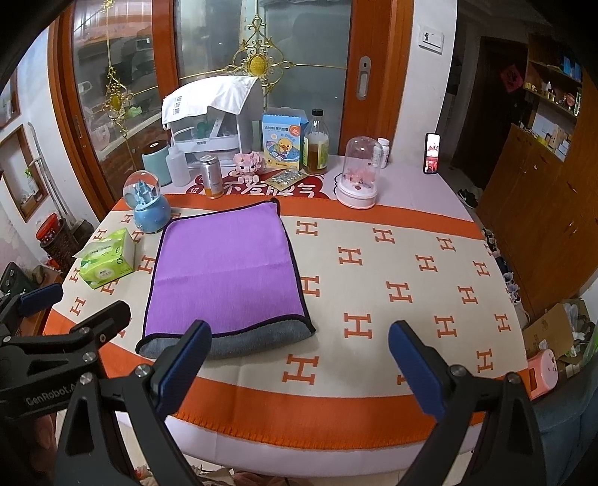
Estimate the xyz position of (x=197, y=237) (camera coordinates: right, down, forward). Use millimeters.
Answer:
(-225, -43, 469)

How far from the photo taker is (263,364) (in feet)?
1.022

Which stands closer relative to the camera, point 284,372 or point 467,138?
point 284,372

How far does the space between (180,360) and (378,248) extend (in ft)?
1.477

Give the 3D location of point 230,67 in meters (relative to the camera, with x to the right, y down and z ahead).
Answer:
(-0.238, -0.651, 0.559)

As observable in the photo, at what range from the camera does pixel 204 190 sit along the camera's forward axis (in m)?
0.608

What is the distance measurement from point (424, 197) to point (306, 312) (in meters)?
0.531

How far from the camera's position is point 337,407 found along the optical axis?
27.0cm

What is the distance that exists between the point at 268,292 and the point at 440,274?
1.184 ft

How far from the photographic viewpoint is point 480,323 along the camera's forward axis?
346 mm

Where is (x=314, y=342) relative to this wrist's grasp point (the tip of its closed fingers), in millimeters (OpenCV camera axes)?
(21, 96, 209)

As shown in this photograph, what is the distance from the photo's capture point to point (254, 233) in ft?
1.575

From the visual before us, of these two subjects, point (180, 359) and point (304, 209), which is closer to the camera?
point (180, 359)

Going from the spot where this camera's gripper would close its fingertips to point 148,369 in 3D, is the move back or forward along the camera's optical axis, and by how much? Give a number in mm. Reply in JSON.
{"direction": "back", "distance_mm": 60}

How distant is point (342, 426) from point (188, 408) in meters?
0.224

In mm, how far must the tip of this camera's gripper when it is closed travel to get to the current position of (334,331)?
241

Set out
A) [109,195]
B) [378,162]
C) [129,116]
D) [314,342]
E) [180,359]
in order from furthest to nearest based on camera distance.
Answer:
[109,195]
[129,116]
[378,162]
[314,342]
[180,359]

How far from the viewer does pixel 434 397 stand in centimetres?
6.4

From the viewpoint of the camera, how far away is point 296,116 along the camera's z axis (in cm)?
56.2

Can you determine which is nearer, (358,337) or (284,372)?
(284,372)

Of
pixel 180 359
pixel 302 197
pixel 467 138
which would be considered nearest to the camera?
pixel 180 359

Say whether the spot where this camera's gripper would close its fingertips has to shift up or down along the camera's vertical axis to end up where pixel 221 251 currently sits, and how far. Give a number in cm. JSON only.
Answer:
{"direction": "up", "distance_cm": 4.9}

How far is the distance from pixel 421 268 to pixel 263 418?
0.406m

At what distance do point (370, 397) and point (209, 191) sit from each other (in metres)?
0.584

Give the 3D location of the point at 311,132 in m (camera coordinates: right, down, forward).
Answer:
(0.032, -0.346, 0.571)

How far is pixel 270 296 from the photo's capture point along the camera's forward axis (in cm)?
38.5

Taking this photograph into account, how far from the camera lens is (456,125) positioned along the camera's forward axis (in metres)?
2.148
